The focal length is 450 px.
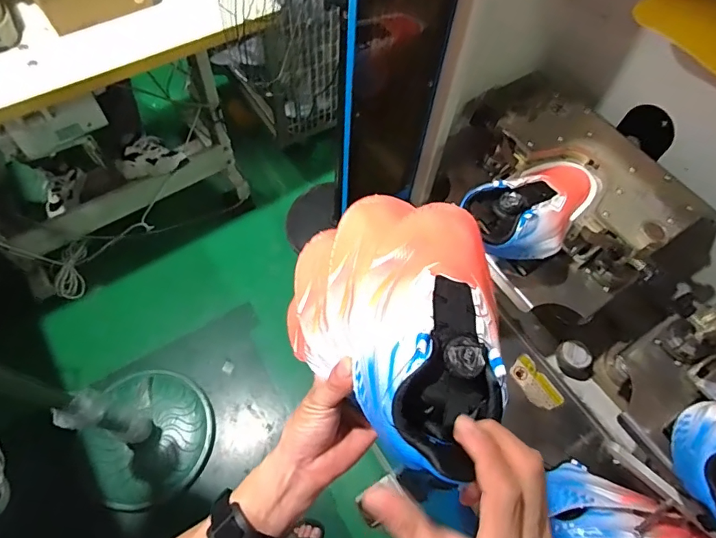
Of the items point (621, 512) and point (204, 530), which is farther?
point (621, 512)

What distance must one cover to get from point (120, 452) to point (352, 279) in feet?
4.440

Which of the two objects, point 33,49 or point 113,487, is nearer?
point 33,49

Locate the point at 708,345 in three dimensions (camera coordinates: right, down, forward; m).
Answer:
(0.414, 0.090, 0.536)

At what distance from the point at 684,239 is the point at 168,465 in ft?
4.755

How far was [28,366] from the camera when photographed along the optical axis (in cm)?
167.9

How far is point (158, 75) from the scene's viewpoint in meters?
1.564

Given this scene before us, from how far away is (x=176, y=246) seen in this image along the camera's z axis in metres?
1.831

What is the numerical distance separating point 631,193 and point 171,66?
1.529 meters

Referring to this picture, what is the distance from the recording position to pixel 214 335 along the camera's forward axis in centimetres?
164.2

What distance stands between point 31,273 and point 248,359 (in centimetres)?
82.9

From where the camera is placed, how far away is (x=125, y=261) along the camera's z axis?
177.3 cm

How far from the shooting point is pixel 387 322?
0.338 meters

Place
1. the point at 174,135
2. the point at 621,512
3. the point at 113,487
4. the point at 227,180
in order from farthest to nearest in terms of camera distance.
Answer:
the point at 174,135
the point at 227,180
the point at 113,487
the point at 621,512

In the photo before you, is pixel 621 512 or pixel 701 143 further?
pixel 701 143

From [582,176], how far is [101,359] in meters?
1.717

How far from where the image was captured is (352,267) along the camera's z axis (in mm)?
414

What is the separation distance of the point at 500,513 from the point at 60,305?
1863mm

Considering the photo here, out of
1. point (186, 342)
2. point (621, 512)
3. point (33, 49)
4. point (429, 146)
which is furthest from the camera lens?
point (186, 342)

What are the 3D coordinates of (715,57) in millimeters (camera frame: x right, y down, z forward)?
(380, -224, 482)

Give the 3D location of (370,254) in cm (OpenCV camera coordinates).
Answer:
(1.0, -1.3, 39.5)

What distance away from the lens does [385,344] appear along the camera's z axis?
12.80 inches

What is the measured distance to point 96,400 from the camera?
1047 millimetres
